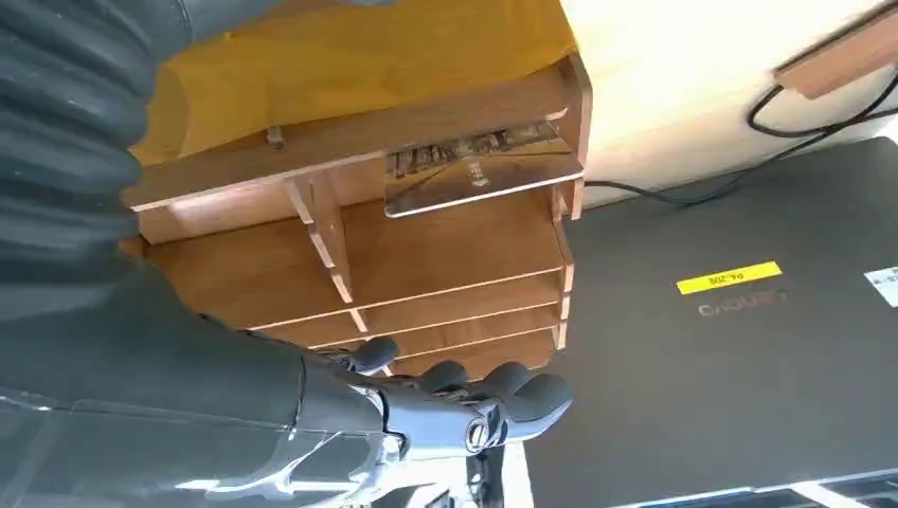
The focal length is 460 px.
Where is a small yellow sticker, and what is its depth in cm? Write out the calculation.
Position in the image: (765, 270)
Edge pixels: (678, 288), (779, 267)
Size in the image = √((779 − 678)² + (288 − 267)²) = 103 px
Physical size ≈ 7.8 cm
Depth = focal length × physical size / size in the image = 460 × 7.8 / 103 = 34.8 cm
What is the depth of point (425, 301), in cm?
24.6
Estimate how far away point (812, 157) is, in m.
0.416
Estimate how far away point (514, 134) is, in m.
0.153
